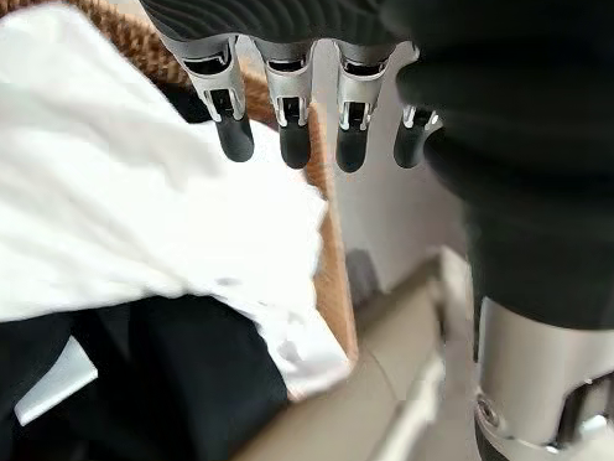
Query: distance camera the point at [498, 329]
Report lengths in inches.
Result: 3.2 inches
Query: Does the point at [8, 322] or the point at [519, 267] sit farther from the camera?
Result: The point at [8, 322]
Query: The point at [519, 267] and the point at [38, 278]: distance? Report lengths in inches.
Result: 9.0 inches
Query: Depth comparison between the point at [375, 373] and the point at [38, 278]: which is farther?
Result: The point at [375, 373]
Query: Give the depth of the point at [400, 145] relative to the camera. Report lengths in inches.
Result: 7.0 inches
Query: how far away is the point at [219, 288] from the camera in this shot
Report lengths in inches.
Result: 11.1 inches
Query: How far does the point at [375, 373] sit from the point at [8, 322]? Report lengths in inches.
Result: 15.7 inches
